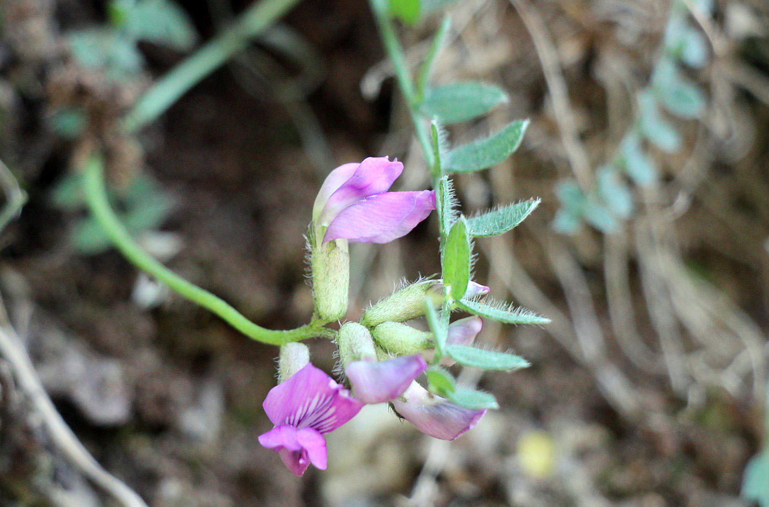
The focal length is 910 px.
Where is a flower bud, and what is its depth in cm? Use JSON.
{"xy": [435, 413], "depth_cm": 7.7}
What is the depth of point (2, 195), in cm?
11.4
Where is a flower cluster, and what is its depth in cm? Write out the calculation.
Location: (374, 334)
Opposite edges: (324, 468), (384, 157)
Size in pixels = √((384 − 324)² + (468 − 157)²) = 317 px
Physical size ≈ 2.8 cm
Depth = focal length × physical size ÷ size in pixels = 910 × 2.8 ÷ 317 = 8.0 cm
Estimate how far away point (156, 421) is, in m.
0.12
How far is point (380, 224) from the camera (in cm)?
7.9
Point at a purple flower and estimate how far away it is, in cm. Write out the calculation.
Location: (367, 203)
Opposite edges: (313, 206), (434, 200)
Size in pixels = √((434 − 313)² + (206 − 200)²) = 121 px
Physical size ≈ 1.1 cm
Depth = focal length × physical size ÷ size in pixels = 910 × 1.1 ÷ 121 = 8.3 cm
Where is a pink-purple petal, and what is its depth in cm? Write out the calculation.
Location: (382, 217)
Opposite edges: (325, 234), (434, 201)
Size in pixels = √((434 − 325)² + (234 − 201)²) = 114 px
Physical size ≈ 1.0 cm
Depth = focal length × physical size ÷ size in pixels = 910 × 1.0 ÷ 114 = 8.0 cm
